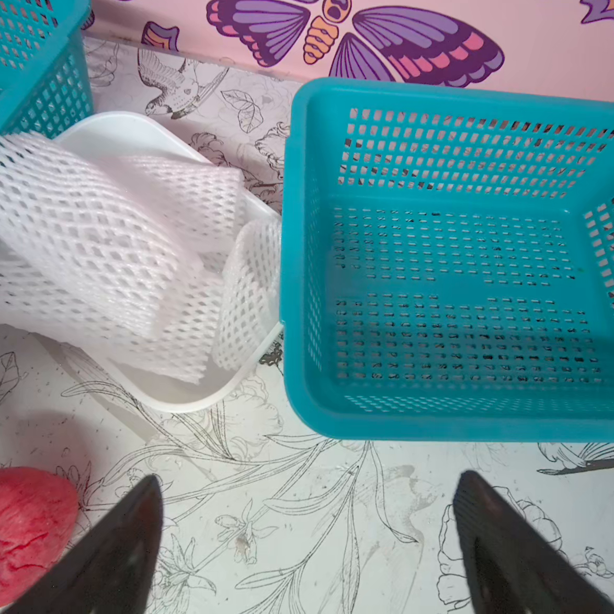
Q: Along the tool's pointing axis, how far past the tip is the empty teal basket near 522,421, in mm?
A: around 92 millimetres
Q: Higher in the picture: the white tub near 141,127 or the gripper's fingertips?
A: the white tub near 141,127
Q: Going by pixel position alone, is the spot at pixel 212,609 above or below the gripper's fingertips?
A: below
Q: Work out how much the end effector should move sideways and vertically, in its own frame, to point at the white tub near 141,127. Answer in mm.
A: 152 millimetres left, then 71 millimetres up
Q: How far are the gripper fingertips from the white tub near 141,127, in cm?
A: around 32.6 centimetres
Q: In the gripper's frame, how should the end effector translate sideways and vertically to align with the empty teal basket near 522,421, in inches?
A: 4.8 inches right, then 2.6 inches down
